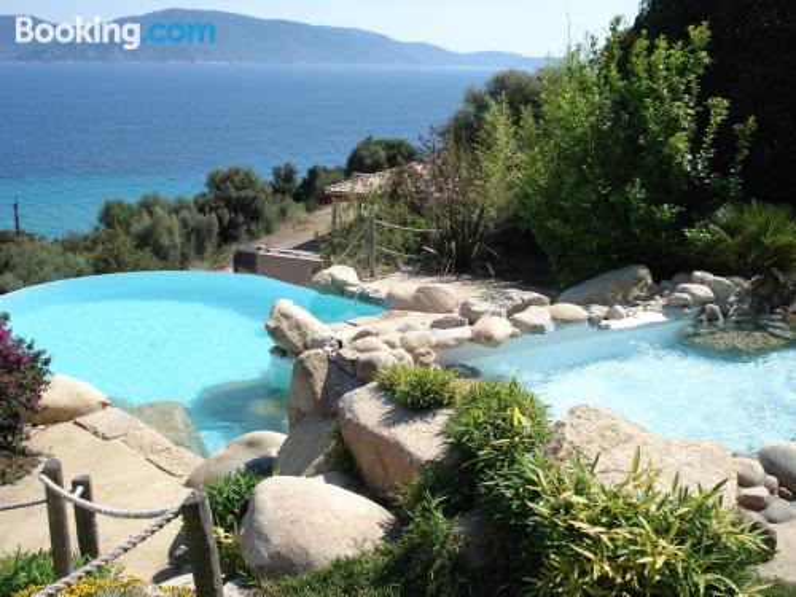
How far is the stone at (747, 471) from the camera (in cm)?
609.8
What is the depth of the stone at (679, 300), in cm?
1085.2
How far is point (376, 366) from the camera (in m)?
7.562
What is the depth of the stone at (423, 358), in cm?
899.2
